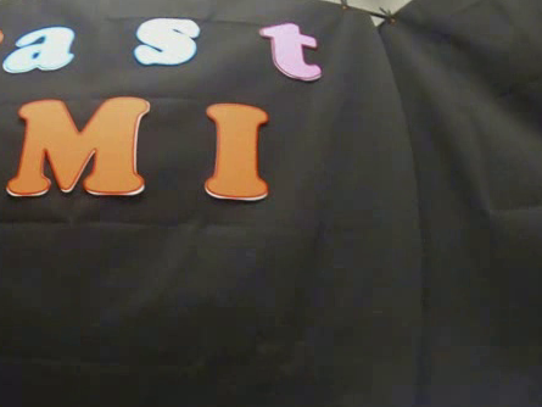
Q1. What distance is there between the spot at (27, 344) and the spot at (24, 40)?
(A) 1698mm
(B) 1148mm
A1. B

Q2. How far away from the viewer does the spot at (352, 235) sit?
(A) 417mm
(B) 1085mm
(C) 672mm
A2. B

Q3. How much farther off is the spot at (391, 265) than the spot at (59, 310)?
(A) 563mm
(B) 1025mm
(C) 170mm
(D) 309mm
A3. C

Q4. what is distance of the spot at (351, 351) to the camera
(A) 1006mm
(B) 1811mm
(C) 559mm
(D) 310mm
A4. A

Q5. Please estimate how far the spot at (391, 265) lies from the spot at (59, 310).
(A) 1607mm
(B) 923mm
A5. B

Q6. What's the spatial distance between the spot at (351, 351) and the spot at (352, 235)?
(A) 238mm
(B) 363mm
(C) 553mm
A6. B

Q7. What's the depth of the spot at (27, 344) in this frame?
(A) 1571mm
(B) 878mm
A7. B

